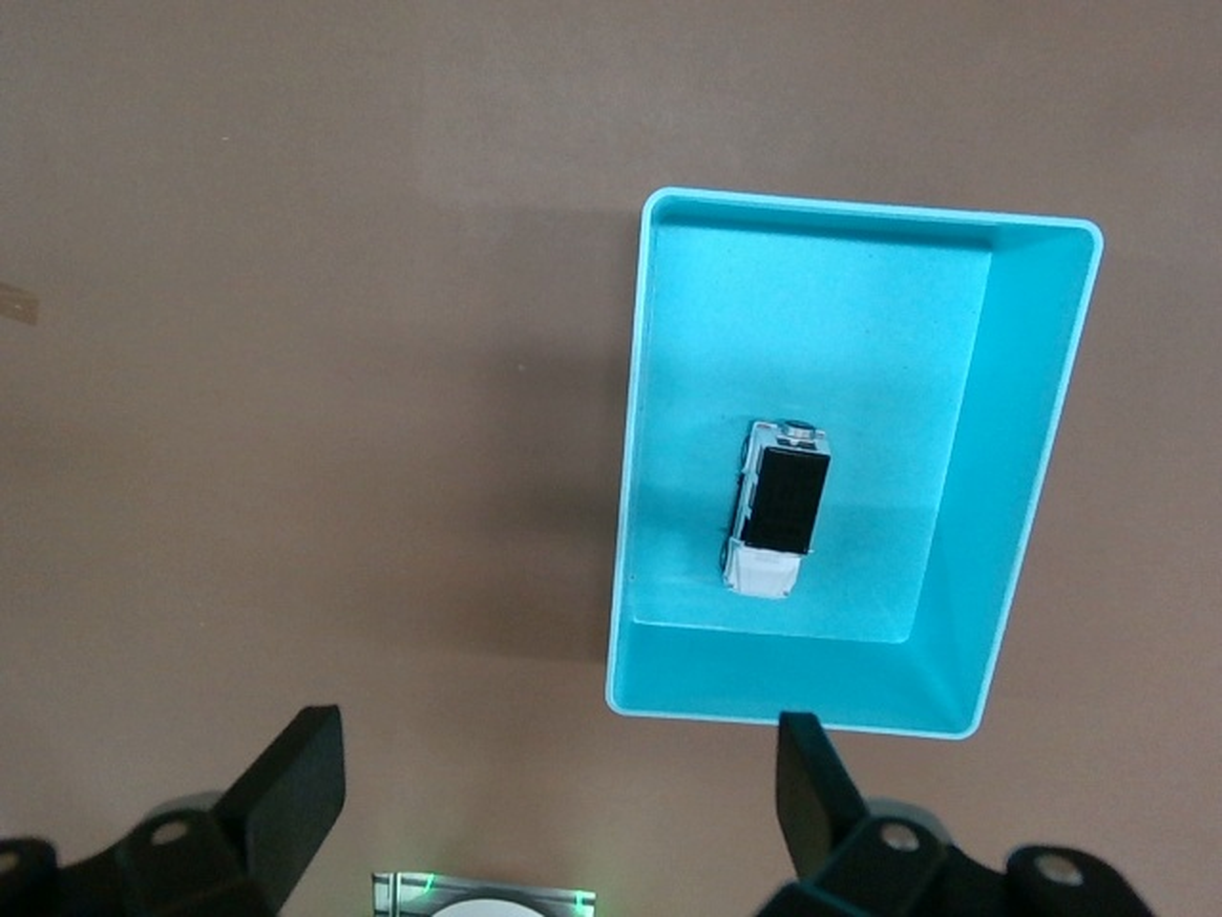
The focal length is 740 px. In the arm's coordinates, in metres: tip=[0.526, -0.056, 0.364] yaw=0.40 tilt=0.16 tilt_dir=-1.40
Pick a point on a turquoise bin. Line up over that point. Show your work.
Turquoise bin: pixel (909, 329)
Spot straight below the gripper: (613, 406)
Error right in the picture ~ 0.201 m
Error up in the picture ~ 0.052 m
Picture right, in the arm's axes = (cos(yaw), sin(yaw)) = (cos(0.40), sin(0.40)) = (0.921, 0.389)
Picture up, in the arm's axes = (-sin(yaw), cos(yaw)) = (-0.389, 0.921)
Move = error right * picture right + error up * picture up = 0.201 * (0.921, 0.389) + 0.052 * (-0.389, 0.921) = (0.165, 0.126) m
Target = tip + move = (0.526, -0.056) + (0.165, 0.126) = (0.691, 0.070) m
Length of the move = sqrt(0.165**2 + 0.126**2) = 0.208 m
Lined up before the move (within 0.02 m)? 0.208 >= 0.02, so no
